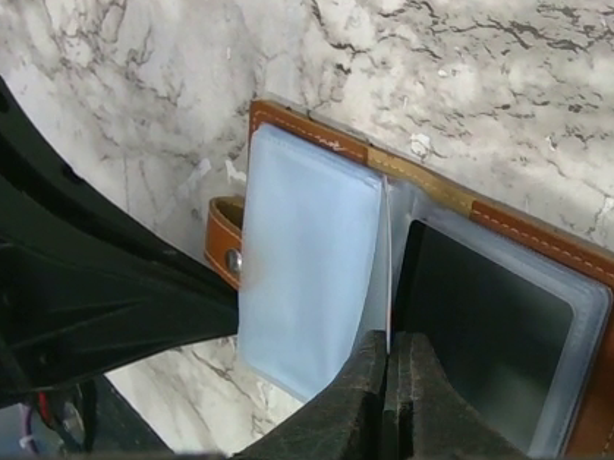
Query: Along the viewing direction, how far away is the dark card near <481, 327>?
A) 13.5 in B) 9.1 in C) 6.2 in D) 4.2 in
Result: C
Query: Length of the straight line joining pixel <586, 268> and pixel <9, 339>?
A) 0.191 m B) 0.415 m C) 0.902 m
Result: A
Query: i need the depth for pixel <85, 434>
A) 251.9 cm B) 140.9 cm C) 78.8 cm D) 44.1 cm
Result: D
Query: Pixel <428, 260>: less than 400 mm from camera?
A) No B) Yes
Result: B
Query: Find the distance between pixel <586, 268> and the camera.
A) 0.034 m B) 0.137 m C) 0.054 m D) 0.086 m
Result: B
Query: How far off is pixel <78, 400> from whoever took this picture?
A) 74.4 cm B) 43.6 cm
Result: B
